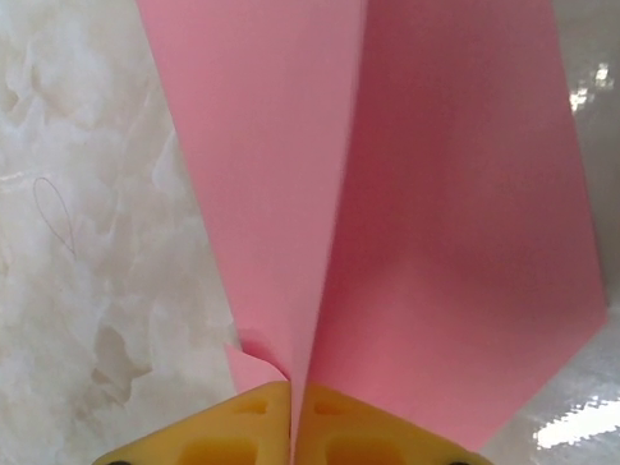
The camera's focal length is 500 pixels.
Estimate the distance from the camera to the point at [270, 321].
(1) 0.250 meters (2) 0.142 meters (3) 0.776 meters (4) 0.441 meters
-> 2
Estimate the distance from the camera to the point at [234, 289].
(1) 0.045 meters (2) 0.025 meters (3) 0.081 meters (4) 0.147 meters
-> 4
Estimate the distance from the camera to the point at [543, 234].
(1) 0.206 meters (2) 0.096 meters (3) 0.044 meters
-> 2
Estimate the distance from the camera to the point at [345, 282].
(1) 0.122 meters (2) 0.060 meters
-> 1
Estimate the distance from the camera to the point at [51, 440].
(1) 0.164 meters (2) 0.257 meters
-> 2
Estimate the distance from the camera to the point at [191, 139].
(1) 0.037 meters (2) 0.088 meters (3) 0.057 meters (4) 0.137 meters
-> 4
